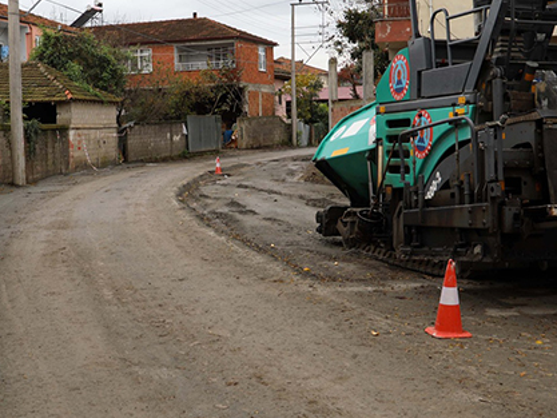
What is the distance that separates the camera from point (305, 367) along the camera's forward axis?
5.84 meters

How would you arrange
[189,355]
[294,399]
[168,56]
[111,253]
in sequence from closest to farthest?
[294,399]
[189,355]
[111,253]
[168,56]

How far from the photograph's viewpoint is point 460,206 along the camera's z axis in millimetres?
7709

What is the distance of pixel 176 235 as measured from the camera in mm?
12551

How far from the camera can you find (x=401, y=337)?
6.65 meters

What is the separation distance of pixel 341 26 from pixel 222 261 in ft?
99.8

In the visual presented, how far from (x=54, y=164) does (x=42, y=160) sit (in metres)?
1.24

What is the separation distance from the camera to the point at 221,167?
28.3 m

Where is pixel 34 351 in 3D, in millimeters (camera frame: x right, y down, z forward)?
(-1876, 1098, 6305)

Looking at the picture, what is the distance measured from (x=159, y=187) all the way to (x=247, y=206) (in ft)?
14.8

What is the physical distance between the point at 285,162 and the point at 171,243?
65.1ft

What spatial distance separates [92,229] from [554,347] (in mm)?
8615

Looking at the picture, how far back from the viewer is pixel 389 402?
5.08m

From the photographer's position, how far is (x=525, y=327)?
6898 millimetres

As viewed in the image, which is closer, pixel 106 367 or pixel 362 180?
pixel 106 367

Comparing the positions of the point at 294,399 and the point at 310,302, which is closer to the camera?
the point at 294,399

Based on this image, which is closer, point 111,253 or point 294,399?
point 294,399

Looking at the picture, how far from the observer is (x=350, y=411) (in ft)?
16.1

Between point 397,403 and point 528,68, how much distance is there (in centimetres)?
377

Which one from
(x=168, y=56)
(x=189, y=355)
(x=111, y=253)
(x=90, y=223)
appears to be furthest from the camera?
(x=168, y=56)

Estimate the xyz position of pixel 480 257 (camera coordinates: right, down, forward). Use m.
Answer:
(1.79, 0.43, 7.63)

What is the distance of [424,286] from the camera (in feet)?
28.7

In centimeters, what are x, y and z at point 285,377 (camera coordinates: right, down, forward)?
(4, 112, 561)
